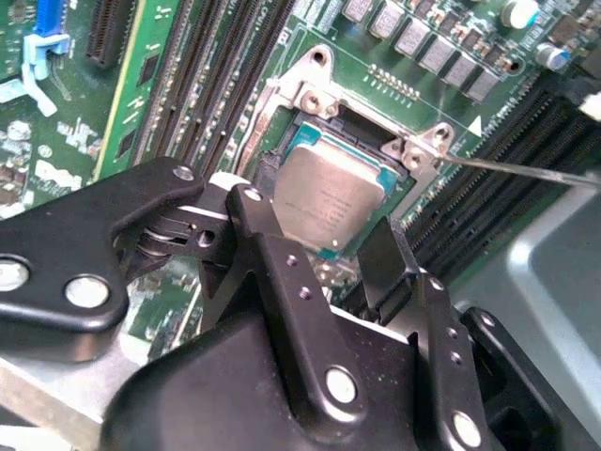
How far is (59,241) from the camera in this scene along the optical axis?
0.215 feet

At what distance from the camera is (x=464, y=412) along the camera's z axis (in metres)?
0.071

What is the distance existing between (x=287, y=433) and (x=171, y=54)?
12.4 cm

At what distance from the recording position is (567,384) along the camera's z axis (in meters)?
0.128

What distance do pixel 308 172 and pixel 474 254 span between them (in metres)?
0.092

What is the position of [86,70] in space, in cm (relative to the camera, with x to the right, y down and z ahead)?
(-7.9, -5.6, 13.6)

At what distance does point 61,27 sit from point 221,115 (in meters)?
0.061

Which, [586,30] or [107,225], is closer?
[107,225]

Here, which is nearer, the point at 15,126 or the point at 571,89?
the point at 571,89

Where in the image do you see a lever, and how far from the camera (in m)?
(526, 169), 0.108 m

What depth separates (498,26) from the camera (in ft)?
0.406

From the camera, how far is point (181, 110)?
0.456ft

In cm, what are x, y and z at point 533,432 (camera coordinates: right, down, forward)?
(5.7, 5.1, 9.0)

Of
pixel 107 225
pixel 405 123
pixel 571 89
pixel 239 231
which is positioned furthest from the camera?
pixel 405 123

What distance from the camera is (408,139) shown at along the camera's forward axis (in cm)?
14.2

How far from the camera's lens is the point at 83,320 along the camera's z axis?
0.056 metres

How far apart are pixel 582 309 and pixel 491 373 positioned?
0.203 ft

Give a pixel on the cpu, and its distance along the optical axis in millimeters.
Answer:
(329,197), 154 millimeters

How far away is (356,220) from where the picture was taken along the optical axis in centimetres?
16.0
